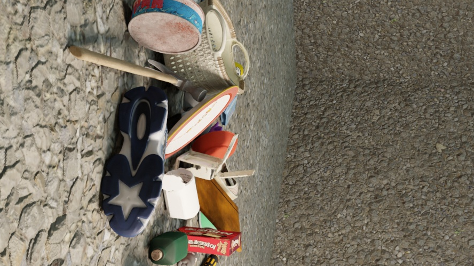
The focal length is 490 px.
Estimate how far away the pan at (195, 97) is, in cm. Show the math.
Edge pixels: (168, 72), (168, 130)
True size across the view ≈ 14.3 cm
Apparent size = 130 − 72 = 58 px
Distance from the camera = focal length × true size / apparent size = 490 × 14.3 / 58 = 120.8 cm
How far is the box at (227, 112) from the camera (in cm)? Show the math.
Edge pixels: (237, 95), (222, 125)
True size across the view ≈ 10.0 cm
Apparent size = √((237 − 222)² + (125 − 95)²) = 34 px
Distance from the camera = focal length × true size / apparent size = 490 × 10.0 / 34 = 144.1 cm
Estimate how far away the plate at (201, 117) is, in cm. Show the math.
Edge pixels: (166, 144), (238, 87)
True size across the view ≈ 19.4 cm
Apparent size = √((238 − 166)² + (144 − 87)²) = 92 px
Distance from the camera = focal length × true size / apparent size = 490 × 19.4 / 92 = 103.3 cm
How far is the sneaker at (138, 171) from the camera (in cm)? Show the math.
Edge pixels: (143, 86), (123, 237)
True size across the view ≈ 27.3 cm
Apparent size = √((143 − 123)² + (237 − 86)²) = 152 px
Distance from the camera = focal length × true size / apparent size = 490 × 27.3 / 152 = 88.0 cm
